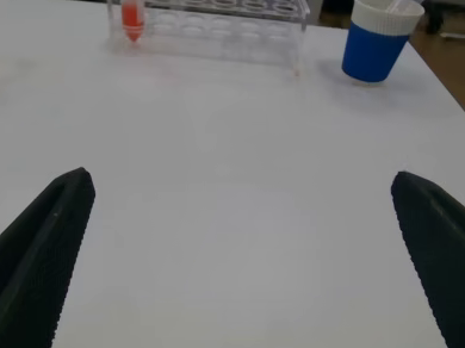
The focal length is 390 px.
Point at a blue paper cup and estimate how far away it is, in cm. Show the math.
Pixel: (382, 29)
Endpoints: (348, 32), (404, 43)
Apparent size = sqrt((404 - 348)**2 + (43 - 32)**2) = 57 px
Physical size ~ 6.4 cm
Distance from the camera = focal length * physical size / apparent size = 390 * 6.4 / 57 = 43.8 cm
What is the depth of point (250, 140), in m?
0.39
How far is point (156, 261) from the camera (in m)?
0.27
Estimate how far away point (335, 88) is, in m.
0.48
